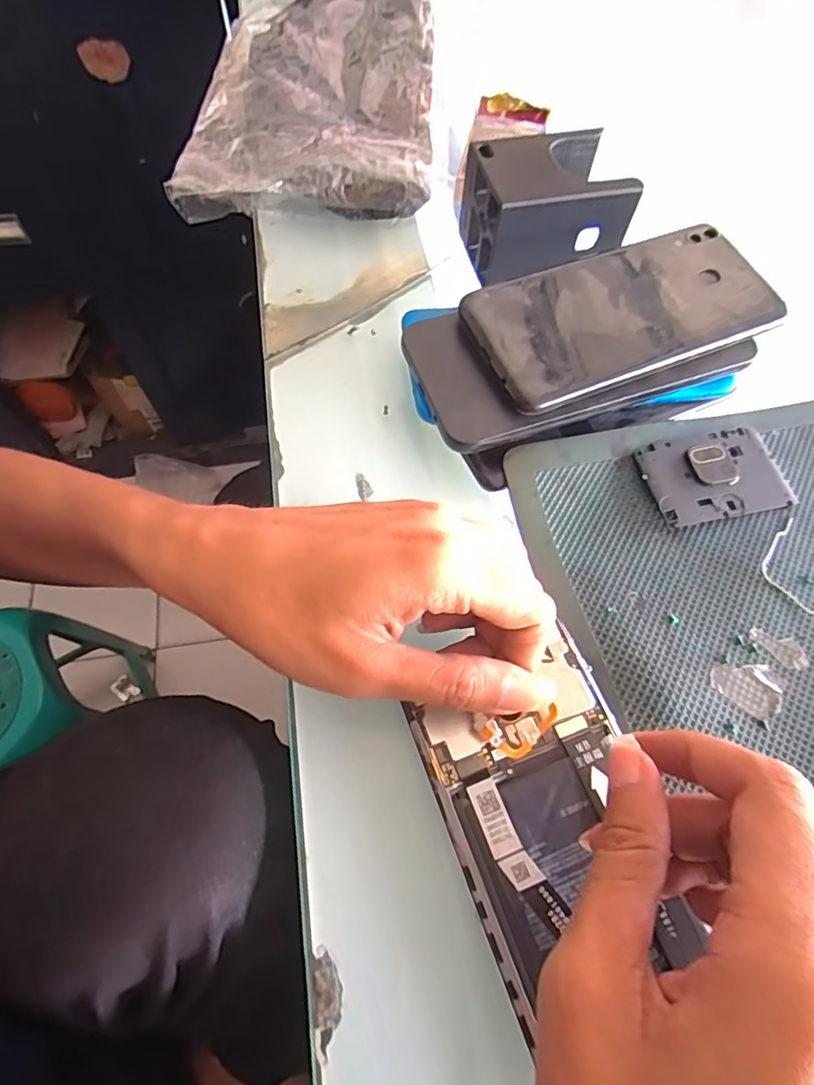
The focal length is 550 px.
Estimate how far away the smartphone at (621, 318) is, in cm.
26.6
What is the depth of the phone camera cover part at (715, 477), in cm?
26.3
